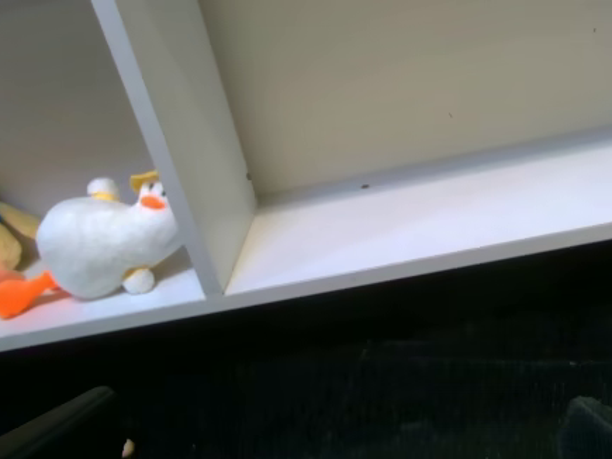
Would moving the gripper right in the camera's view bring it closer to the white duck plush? No.
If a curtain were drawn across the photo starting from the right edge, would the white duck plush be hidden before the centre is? No.
